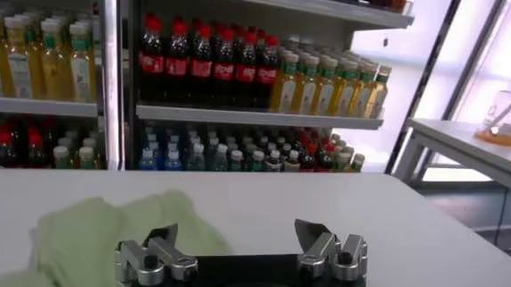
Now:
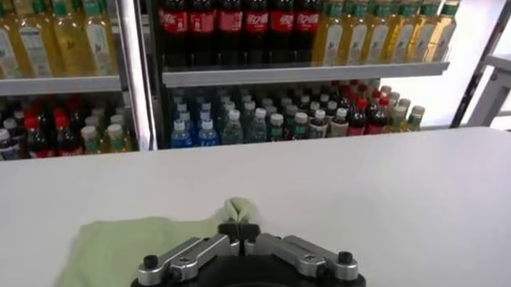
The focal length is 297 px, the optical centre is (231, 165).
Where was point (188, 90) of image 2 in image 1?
[158, 122]
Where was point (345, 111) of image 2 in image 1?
[297, 153]
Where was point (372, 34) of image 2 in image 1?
[321, 91]
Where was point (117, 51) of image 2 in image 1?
[97, 81]
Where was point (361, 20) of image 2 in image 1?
[311, 78]
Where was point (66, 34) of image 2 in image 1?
[52, 63]
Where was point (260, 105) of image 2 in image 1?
[223, 142]
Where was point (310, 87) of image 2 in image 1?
[270, 129]
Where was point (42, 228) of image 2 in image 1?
[26, 219]
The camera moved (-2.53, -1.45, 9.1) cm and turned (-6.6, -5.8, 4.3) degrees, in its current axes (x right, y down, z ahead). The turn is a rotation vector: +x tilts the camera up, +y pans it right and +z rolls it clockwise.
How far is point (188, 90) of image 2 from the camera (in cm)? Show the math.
In image 1: (158, 122)
Lens distortion: small
With the camera's turn undone = (158, 122) rotated by (6.6, 5.8, -4.3) degrees = (184, 92)
Parallax in x = 184 - 188 = -4 px, too small to triangulate
Estimated depth ≈ 105.0 cm
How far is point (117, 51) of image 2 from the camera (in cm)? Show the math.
In image 1: (97, 81)
Lens distortion: small
With the camera's turn undone = (97, 81) rotated by (6.6, 5.8, -4.3) degrees = (120, 56)
Parallax in y = 56 - 51 = 5 px, too small to triangulate
Estimated depth ≈ 68.3 cm
